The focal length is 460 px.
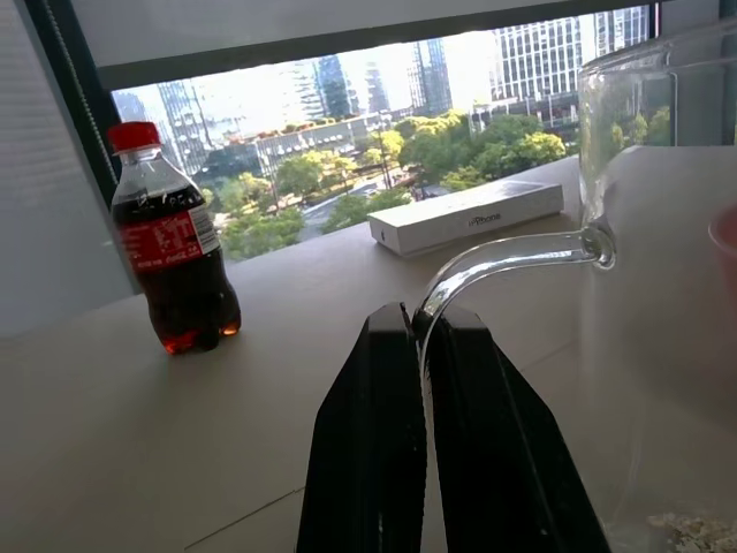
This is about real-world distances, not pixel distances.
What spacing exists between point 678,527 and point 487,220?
35.2cm

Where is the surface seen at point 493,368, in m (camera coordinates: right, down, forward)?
(0.018, 0.015, 0.070)

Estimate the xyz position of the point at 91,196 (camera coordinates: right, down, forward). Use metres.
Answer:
(-0.393, -0.103, 0.623)

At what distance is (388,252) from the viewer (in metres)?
0.449

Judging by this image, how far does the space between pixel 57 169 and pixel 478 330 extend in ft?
2.295

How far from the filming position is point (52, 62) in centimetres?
57.1

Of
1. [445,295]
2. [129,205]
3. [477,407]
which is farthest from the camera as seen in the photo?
[129,205]

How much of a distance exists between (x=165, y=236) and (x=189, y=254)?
19 mm

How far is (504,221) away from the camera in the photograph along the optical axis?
455 millimetres

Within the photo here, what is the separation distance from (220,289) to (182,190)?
0.072 metres

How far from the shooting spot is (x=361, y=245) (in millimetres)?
493

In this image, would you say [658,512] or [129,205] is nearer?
[658,512]

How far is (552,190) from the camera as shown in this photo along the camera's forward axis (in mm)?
464

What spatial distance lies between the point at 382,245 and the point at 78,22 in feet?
1.559

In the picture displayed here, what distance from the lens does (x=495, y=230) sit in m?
0.447

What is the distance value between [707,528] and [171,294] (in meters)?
0.295

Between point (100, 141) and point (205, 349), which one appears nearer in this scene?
point (205, 349)

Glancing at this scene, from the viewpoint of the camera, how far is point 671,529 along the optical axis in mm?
119

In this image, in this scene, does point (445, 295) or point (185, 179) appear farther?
point (185, 179)

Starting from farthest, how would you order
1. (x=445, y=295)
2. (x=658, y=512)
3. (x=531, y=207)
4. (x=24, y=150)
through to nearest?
1. (x=24, y=150)
2. (x=531, y=207)
3. (x=658, y=512)
4. (x=445, y=295)

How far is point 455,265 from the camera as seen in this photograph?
0.302 ft

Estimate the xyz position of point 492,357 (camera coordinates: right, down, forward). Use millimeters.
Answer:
(18, 14, 72)

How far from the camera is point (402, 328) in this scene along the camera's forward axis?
78mm
